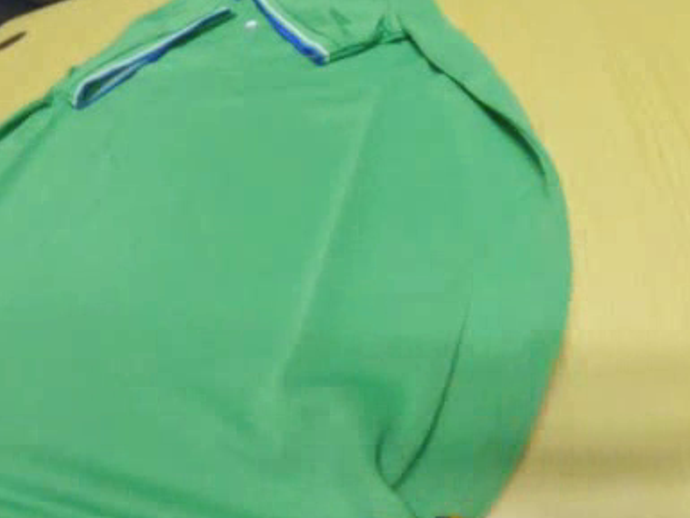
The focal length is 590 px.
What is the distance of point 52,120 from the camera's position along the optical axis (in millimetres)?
380

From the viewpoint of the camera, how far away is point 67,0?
71.7cm

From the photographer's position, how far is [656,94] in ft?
0.86

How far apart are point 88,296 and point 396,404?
0.494ft

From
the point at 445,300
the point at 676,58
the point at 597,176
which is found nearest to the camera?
the point at 445,300

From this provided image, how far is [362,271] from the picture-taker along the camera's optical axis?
21.5cm

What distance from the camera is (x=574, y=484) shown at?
0.466ft

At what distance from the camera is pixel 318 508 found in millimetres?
152

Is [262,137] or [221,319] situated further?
[262,137]

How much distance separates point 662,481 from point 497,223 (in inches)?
4.93

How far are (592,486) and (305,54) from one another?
0.32 metres

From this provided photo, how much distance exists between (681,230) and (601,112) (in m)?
0.09

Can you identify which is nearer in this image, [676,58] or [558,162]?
[558,162]

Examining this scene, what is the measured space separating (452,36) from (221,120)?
150mm

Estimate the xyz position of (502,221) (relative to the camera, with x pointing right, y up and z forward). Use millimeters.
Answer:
(61, 17, 218)

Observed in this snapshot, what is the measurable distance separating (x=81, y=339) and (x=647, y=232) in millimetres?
234

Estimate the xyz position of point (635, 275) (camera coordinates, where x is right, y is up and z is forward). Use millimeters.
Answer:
(103, -5, 187)

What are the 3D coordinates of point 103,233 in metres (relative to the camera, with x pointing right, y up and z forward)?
(-0.121, 0.016, 0.268)

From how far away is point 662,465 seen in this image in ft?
0.46

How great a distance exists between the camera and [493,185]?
234 millimetres

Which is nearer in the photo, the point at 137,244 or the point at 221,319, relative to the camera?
the point at 221,319

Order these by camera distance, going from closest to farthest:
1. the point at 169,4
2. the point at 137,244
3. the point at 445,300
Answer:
the point at 445,300
the point at 137,244
the point at 169,4

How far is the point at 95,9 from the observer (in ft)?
2.00
